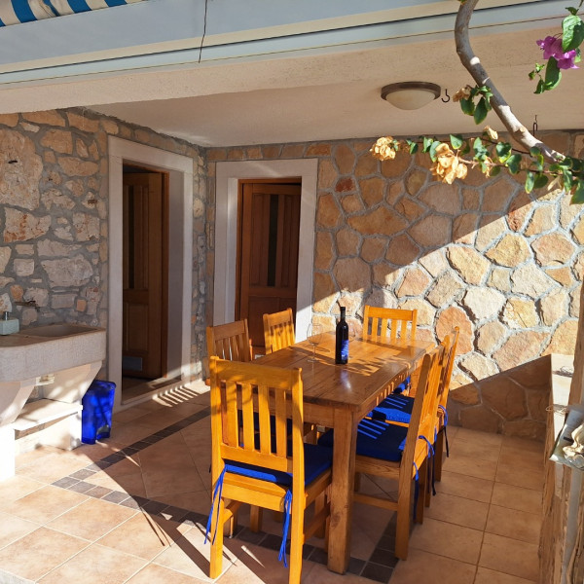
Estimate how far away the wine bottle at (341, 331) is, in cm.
288.7
